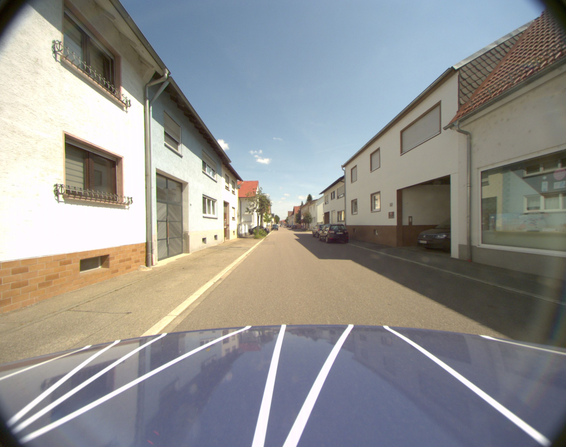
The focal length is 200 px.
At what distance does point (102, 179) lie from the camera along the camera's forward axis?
257 inches

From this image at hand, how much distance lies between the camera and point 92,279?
4864 millimetres

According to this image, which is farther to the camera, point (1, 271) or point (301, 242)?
point (301, 242)

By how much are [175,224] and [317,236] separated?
16.2m

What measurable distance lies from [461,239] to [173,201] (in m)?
12.6

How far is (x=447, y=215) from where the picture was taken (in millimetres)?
11698

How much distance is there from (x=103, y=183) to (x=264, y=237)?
18.0m

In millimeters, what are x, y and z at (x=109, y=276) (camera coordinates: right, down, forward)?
(-4670, 1348, 5317)

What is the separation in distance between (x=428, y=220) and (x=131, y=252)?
1440cm

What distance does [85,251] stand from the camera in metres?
4.69

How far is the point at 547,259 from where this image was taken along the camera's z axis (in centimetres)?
516

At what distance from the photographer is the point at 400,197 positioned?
11551 millimetres

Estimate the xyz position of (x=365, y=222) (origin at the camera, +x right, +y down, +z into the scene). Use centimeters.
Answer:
(651, -28, 1582)

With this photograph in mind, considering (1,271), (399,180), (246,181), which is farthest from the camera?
(246,181)

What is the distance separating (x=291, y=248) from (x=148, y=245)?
876cm

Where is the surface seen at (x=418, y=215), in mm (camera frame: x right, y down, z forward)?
(7880, -612, 11699)

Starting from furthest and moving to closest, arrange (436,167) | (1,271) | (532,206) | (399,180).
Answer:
(399,180)
(436,167)
(532,206)
(1,271)

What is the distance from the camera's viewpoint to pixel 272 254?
35.9ft

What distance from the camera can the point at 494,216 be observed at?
6892mm

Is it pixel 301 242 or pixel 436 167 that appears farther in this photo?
pixel 301 242

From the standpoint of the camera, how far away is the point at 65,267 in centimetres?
422

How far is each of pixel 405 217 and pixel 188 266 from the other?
11781mm

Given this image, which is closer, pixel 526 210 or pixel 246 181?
pixel 526 210
